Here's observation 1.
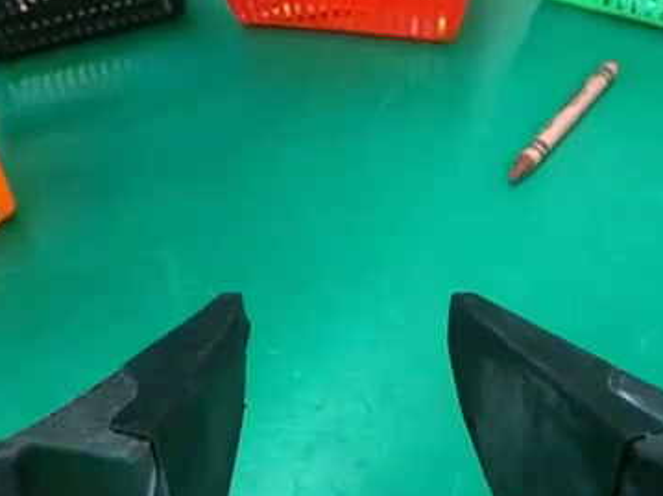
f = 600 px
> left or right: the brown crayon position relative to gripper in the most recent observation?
right
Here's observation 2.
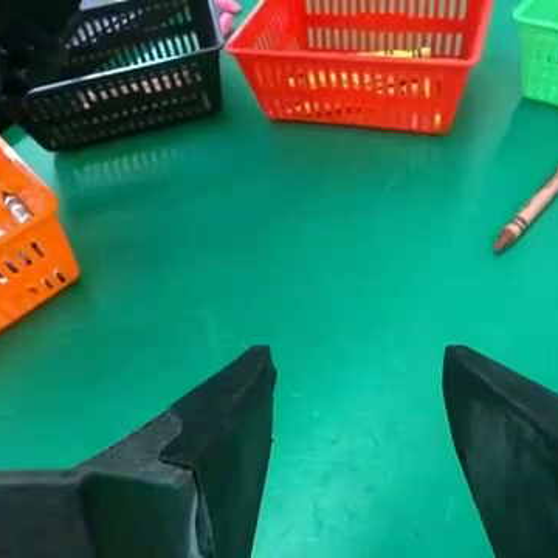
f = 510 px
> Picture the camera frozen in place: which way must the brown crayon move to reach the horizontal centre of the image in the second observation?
left
